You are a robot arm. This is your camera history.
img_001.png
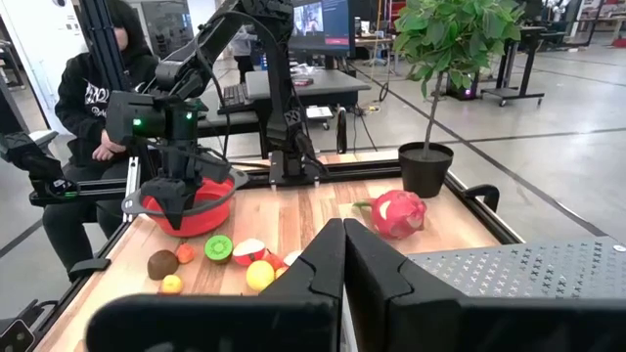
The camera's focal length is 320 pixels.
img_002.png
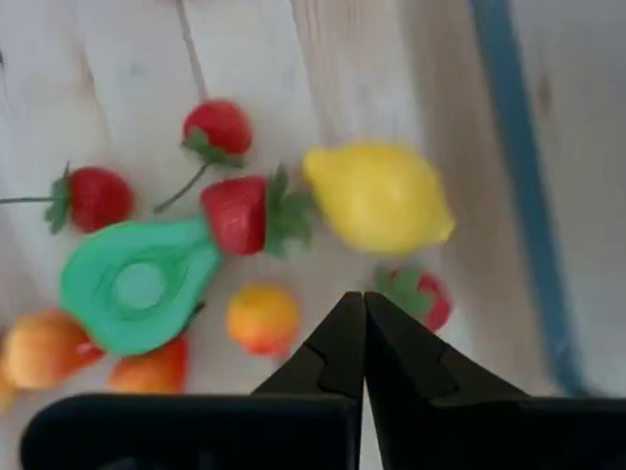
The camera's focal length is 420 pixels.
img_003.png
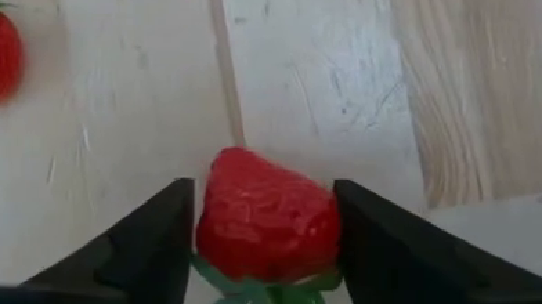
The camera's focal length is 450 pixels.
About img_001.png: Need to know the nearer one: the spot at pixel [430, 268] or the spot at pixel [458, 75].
the spot at pixel [430, 268]

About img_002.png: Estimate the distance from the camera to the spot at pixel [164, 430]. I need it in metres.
around 0.035 m

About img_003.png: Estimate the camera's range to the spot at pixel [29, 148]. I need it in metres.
around 0.114 m

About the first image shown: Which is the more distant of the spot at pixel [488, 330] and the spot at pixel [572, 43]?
the spot at pixel [572, 43]

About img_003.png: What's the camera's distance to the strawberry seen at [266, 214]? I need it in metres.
around 0.093 m

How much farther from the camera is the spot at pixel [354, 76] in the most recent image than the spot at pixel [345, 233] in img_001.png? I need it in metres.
0.029 m

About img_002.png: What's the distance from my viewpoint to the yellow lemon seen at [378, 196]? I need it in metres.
around 0.155 m

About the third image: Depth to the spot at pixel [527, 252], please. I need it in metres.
around 0.124 m

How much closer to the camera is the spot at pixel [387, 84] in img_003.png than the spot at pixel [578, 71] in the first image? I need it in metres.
5.210 m

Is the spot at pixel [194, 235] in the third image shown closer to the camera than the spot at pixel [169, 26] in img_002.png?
yes

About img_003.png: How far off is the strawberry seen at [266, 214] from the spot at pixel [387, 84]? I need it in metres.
around 0.052 m

